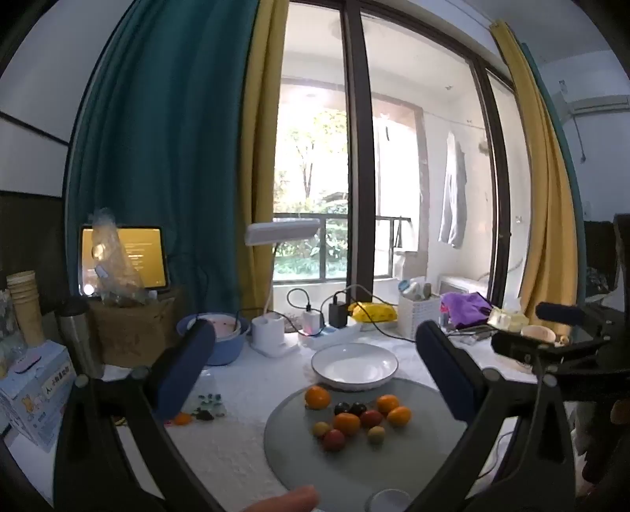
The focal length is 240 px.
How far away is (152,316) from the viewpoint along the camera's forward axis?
366mm

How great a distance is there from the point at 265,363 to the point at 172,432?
0.895 ft

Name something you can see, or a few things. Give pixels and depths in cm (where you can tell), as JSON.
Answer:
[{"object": "curtains", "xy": [158, 158], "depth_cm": 49.8}, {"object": "window", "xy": [315, 177]}]

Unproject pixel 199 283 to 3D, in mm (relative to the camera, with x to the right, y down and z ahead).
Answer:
(-304, 76, 594)

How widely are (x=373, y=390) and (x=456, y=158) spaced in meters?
1.259

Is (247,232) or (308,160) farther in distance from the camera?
(308,160)

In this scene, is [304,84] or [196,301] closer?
[196,301]

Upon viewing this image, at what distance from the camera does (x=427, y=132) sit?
1025mm

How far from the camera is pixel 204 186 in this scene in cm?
53.4

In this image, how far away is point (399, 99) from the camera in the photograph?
0.864 metres

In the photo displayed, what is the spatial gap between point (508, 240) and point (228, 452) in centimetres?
136.0

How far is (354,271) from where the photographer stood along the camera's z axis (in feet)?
2.456

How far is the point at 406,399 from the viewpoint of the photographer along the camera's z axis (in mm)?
350

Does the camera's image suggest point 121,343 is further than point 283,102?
No

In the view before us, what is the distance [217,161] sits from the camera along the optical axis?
1.653 ft

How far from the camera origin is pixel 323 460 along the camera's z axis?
231 millimetres

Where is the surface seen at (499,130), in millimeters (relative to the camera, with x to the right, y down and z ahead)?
(987, -660, 860)

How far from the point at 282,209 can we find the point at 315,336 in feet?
1.495
